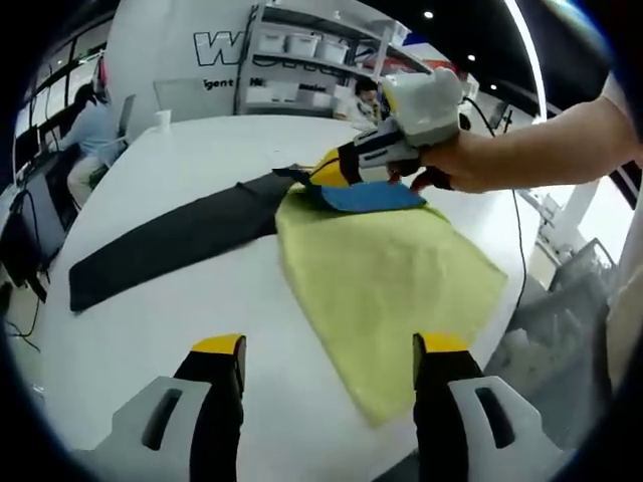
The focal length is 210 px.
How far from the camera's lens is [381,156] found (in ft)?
0.700

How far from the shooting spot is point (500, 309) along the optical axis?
234 mm

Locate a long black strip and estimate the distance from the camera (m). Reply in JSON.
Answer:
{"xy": [171, 241], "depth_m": 0.215}

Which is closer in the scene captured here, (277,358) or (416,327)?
(277,358)

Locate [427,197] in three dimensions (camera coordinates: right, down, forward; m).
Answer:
(0.248, -0.106, 0.471)

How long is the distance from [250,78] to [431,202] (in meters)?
2.564

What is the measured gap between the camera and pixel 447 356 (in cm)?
7.6

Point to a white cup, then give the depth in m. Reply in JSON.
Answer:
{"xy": [163, 118], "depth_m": 0.541}

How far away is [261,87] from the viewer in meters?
1.607

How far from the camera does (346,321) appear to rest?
192 mm

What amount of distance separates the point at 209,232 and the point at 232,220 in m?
0.038

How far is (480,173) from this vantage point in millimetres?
173

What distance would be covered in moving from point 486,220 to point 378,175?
48.4 centimetres

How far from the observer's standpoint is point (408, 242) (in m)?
0.310

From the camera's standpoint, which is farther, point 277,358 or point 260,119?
point 260,119

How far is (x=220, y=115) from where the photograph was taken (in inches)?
78.19

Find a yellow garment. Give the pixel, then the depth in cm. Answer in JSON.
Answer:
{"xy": [386, 271], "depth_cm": 25.3}

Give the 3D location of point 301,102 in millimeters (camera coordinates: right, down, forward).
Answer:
(-280, -1626, 2130)

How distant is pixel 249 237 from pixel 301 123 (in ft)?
2.613

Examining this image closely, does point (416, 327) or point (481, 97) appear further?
point (481, 97)

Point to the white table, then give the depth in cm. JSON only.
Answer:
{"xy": [201, 151], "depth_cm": 44.2}
